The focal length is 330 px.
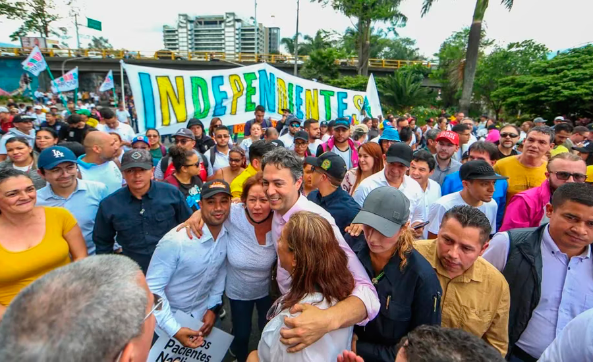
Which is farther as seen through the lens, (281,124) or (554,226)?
(281,124)

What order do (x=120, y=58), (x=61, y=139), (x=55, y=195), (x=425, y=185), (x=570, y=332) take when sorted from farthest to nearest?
1. (x=120, y=58)
2. (x=61, y=139)
3. (x=425, y=185)
4. (x=55, y=195)
5. (x=570, y=332)

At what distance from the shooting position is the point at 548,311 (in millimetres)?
2045

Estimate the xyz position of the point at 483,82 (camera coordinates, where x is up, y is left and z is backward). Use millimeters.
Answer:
(8355, -15900, -27703)

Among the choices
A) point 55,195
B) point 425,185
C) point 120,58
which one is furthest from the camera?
point 120,58

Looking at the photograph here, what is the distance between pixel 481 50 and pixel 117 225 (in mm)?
42958

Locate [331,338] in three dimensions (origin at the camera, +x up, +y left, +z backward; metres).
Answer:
(-0.76, -0.17, -1.58)

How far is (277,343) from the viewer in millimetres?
1539

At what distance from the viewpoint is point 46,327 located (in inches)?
32.7

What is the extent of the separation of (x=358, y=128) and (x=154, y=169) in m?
4.17

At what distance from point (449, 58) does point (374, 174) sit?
3300 centimetres

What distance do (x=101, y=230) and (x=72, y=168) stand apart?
73 cm

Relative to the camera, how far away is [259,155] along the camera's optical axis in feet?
13.0

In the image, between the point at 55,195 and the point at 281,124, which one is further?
the point at 281,124

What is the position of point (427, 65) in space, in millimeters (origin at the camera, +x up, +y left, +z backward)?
(11507, -13015, -32500)

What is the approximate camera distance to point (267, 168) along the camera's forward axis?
2451mm

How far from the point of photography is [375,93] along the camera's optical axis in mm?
10117

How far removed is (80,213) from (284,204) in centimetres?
203

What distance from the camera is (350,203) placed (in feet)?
9.91

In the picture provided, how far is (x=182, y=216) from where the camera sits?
3.05m

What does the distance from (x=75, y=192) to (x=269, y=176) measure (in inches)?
77.8

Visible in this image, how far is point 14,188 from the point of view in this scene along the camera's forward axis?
220 cm

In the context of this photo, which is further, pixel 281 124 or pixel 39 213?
pixel 281 124
